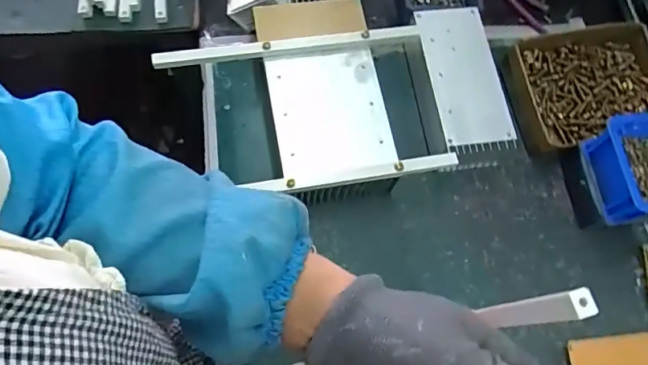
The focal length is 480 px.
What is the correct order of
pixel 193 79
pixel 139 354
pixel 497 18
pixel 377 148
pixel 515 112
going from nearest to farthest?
pixel 139 354 < pixel 377 148 < pixel 515 112 < pixel 497 18 < pixel 193 79

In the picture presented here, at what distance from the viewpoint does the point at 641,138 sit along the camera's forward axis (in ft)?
1.706

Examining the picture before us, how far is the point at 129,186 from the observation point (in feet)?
0.894

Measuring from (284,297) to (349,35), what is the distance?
349 mm

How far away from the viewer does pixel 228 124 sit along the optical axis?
0.575 metres

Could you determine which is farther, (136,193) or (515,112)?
(515,112)

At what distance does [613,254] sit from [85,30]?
0.672 metres

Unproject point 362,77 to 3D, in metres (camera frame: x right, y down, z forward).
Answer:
(0.043, -0.114, 0.522)

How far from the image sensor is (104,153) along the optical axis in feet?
0.930

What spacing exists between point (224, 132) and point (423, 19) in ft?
0.883

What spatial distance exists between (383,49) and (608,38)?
286mm

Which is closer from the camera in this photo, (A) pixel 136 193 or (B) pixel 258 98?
(A) pixel 136 193

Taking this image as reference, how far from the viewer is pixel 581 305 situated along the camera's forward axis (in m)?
0.218

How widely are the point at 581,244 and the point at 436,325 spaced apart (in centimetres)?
37.1

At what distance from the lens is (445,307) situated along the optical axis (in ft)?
0.873

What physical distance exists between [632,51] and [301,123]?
444 mm

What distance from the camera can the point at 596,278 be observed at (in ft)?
1.734

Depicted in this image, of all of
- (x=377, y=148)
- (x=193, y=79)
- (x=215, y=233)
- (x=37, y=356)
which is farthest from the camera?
(x=193, y=79)

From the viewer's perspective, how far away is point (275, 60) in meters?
0.520

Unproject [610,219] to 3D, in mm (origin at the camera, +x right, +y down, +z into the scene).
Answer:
(295, 38, 493)

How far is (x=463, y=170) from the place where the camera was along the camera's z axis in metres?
0.551

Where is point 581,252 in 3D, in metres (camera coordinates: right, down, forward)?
(0.290, 0.079, 0.538)
